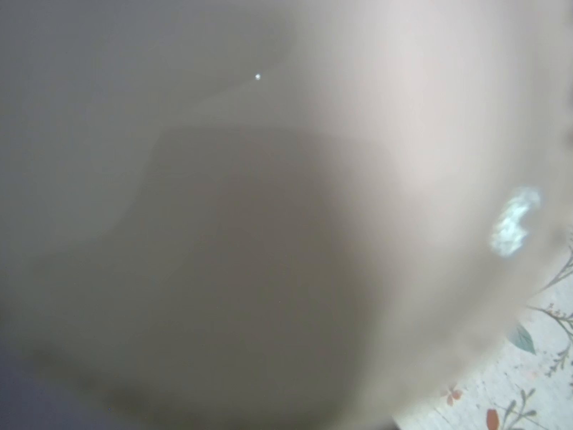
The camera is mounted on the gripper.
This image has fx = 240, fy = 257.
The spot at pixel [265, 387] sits 0.111 meters from the camera.
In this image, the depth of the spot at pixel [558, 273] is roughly 0.128 meters.
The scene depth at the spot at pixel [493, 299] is 0.125 meters.
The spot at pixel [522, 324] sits 0.125 meters from the camera.
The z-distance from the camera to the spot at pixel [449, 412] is 0.119 meters.
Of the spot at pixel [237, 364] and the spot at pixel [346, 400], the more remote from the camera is the spot at pixel [237, 364].
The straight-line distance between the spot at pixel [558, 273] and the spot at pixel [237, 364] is 0.178 meters.
